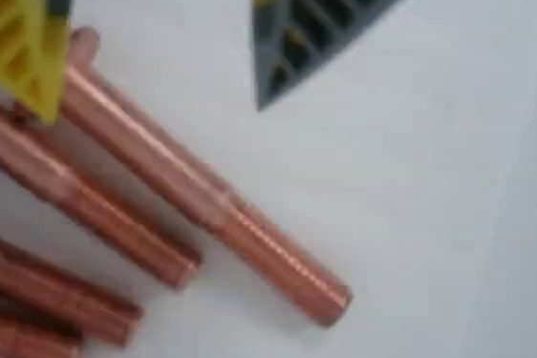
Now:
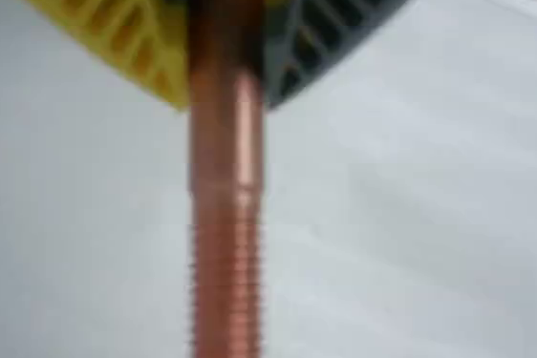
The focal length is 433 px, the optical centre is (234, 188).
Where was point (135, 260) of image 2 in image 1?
out of view
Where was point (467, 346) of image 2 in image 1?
out of view
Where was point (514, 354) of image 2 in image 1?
out of view
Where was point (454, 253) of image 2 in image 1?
out of view
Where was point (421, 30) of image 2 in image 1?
[532, 226]
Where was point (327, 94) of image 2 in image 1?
[405, 303]
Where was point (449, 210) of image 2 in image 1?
out of view
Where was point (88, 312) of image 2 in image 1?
out of view
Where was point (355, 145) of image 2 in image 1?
out of view
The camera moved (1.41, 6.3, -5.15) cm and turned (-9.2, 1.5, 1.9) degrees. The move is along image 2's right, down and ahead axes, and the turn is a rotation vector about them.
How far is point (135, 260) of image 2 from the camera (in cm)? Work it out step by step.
In image 1: out of view, so can't triangulate
Depth ≈ 24.9 cm
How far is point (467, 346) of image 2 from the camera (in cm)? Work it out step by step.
In image 1: out of view, so can't triangulate
Depth ≈ 25.7 cm
